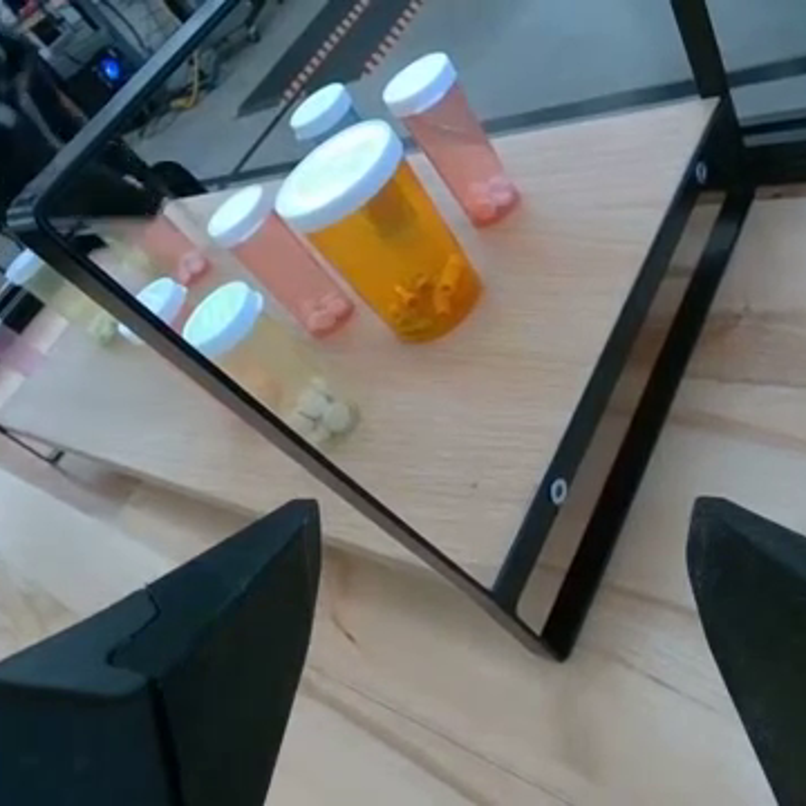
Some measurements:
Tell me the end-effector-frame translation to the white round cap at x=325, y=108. left: 4.7 centimetres, up: 6.1 centimetres, forward: 18.0 centimetres
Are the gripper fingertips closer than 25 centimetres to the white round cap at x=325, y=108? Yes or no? yes
